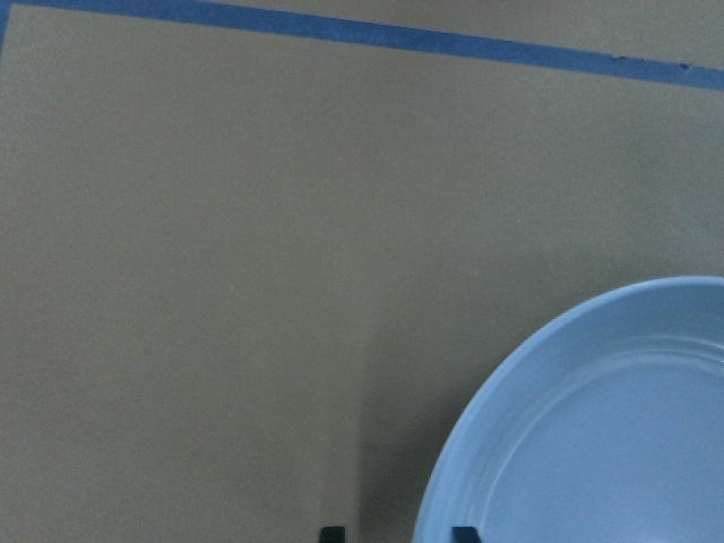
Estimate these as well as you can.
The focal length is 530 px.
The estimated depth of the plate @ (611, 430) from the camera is 0.182 m.
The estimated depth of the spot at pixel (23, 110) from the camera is 0.175 m.
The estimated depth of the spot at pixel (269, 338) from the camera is 0.173 m.
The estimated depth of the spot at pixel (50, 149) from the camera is 0.174 m.
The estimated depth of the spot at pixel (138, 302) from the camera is 0.169 m.
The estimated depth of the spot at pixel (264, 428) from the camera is 0.168 m.
